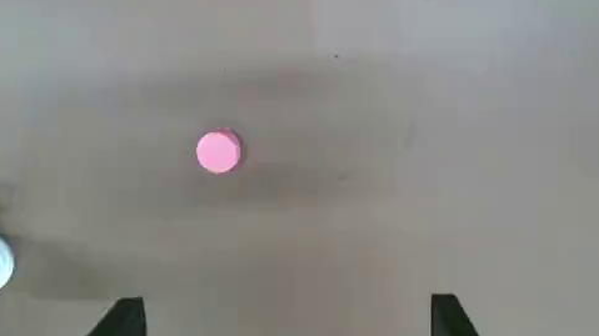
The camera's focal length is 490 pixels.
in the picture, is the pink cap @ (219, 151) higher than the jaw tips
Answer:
yes
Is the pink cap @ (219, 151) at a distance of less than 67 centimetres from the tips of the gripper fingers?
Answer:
yes
